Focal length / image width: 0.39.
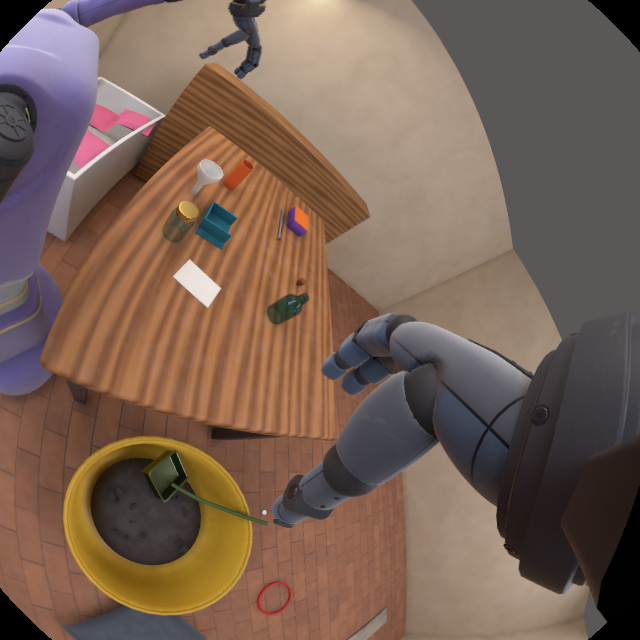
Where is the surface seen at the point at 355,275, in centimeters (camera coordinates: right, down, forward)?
(45.7, -57.3, 318.2)

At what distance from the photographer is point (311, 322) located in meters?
0.93

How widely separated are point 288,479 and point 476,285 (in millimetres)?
3151

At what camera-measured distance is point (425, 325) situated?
0.09m

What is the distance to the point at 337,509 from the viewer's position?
5.259 ft

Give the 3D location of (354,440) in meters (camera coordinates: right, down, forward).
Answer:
(0.011, 0.038, 0.072)

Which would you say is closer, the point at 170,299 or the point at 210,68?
the point at 170,299

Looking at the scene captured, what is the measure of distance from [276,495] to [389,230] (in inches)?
104.18

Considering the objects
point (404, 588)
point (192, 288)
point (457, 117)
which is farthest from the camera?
point (404, 588)

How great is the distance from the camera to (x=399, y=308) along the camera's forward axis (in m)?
3.65

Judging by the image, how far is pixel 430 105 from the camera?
137.7 centimetres

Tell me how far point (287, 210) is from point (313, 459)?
165.2 cm

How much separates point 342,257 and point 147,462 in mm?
2715

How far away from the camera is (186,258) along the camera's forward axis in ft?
1.92

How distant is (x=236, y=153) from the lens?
3.147 feet

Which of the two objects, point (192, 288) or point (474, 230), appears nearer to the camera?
point (192, 288)

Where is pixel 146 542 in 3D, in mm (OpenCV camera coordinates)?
(-699, 897, 548)

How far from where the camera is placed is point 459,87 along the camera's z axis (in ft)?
3.87

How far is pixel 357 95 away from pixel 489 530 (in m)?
4.28

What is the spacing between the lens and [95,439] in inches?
27.13

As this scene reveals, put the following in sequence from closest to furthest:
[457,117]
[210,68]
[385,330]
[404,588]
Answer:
[385,330]
[210,68]
[457,117]
[404,588]

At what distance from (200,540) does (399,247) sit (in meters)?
3.16
